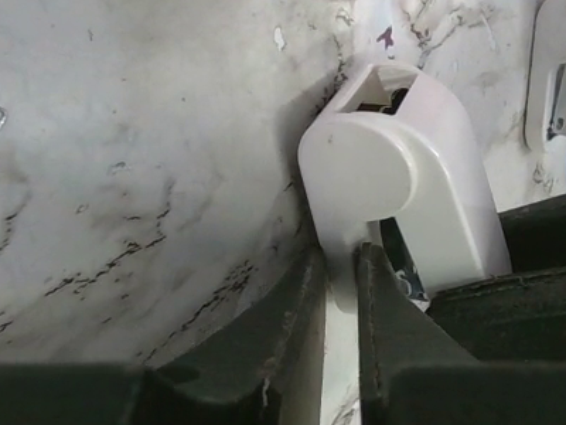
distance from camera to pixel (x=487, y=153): 21.4 centimetres.
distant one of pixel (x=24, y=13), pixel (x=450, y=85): Pixel (x=450, y=85).
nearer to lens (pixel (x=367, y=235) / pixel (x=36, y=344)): Pixel (x=36, y=344).
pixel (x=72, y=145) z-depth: 10.3 centimetres.
